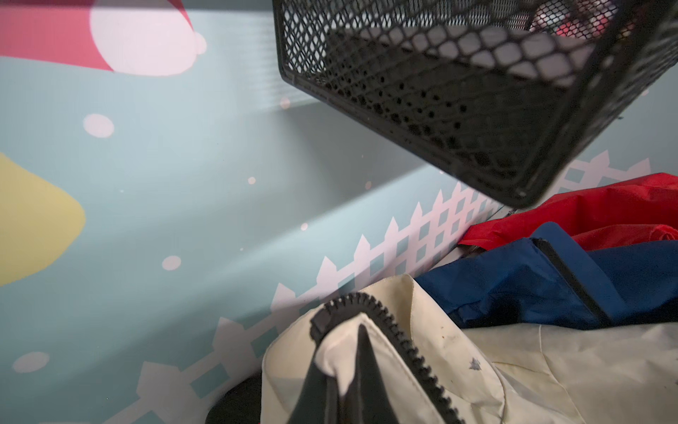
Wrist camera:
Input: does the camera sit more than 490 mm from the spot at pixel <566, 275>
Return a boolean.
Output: false
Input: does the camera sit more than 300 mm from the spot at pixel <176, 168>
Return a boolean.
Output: false
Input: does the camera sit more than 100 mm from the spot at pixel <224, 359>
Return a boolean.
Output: true
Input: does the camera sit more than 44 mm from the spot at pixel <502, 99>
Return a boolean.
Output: true
